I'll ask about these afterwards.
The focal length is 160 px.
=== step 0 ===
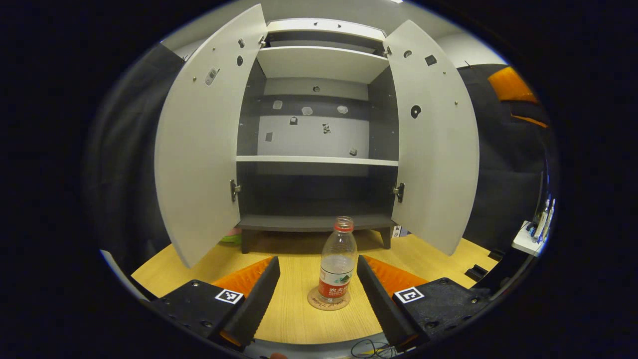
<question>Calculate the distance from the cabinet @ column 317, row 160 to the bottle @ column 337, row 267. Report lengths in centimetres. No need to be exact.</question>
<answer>27 centimetres</answer>
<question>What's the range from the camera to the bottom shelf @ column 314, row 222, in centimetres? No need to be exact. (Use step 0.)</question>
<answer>42 centimetres</answer>
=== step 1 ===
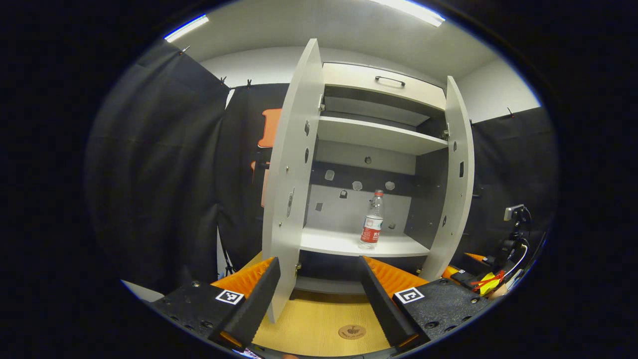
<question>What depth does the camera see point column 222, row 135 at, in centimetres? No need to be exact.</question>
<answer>87 centimetres</answer>
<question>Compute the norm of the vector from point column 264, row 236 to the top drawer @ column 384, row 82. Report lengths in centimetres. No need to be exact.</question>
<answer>67 centimetres</answer>
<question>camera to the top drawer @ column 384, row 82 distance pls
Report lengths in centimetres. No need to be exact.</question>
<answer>46 centimetres</answer>
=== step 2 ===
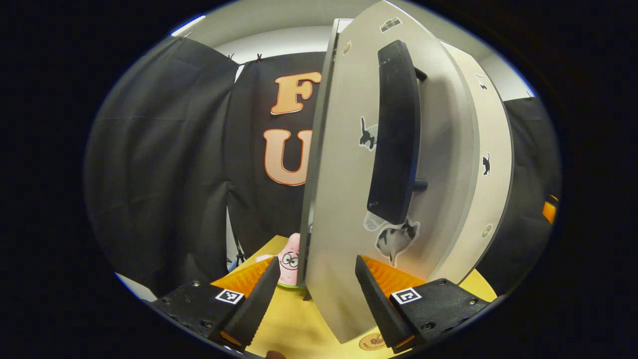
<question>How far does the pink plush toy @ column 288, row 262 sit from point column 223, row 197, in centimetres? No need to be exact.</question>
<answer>56 centimetres</answer>
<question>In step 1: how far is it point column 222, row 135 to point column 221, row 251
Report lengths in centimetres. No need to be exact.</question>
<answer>88 centimetres</answer>
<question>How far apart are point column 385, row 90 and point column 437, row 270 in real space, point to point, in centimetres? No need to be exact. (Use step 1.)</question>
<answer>72 centimetres</answer>
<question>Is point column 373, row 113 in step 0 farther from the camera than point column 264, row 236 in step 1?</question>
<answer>yes</answer>
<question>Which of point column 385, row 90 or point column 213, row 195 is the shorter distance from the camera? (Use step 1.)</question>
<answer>point column 385, row 90</answer>
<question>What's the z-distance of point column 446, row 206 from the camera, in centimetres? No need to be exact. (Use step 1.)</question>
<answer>38 centimetres</answer>
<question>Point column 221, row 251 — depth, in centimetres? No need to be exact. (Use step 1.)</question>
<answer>83 centimetres</answer>
